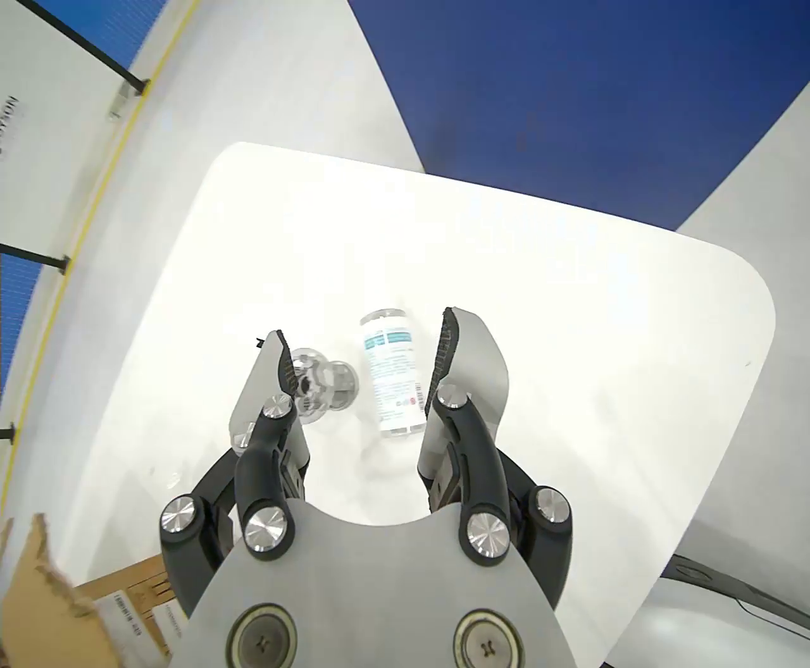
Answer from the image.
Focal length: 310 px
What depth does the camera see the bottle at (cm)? 21.8 centimeters
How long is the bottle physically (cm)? 9.0 centimeters
